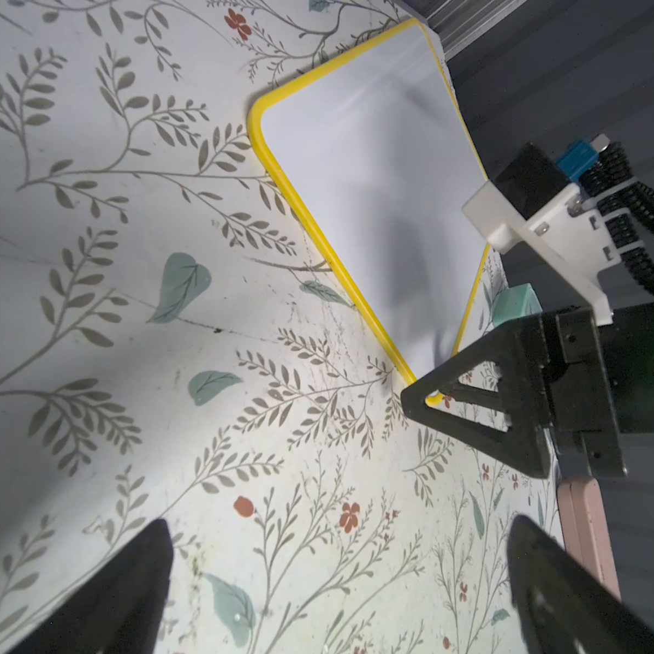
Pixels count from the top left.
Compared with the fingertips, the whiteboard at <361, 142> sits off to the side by seventeen millimetres right.
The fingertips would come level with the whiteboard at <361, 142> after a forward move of two hundred twenty millimetres.
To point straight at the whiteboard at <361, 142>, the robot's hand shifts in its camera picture up.
